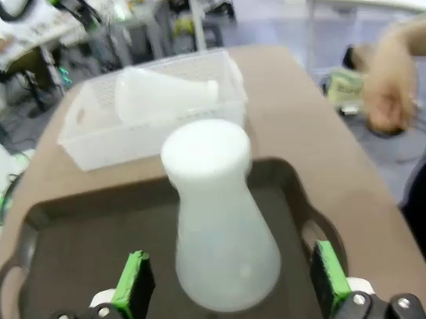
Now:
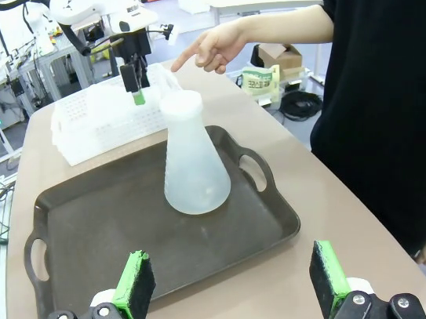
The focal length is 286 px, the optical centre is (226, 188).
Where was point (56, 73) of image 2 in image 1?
[133, 41]
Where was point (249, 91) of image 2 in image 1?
[336, 94]
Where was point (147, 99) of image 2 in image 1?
[200, 98]
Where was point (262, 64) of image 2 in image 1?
[354, 68]
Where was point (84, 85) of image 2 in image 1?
[158, 56]
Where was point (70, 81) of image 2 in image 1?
[147, 50]
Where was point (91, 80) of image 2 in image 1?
[168, 52]
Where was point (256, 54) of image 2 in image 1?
[348, 56]
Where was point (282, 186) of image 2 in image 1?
hidden
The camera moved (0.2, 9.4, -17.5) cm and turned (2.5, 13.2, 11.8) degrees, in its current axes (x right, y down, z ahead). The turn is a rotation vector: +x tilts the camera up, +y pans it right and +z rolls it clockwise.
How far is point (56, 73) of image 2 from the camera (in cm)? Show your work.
Same point in image 1: (133, 41)
Lens distortion: too large to triangulate
Depth ≈ 225.6 cm
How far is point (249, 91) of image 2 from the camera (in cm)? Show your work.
Same point in image 1: (336, 94)
Lens distortion: too large to triangulate
Depth ≈ 201.0 cm
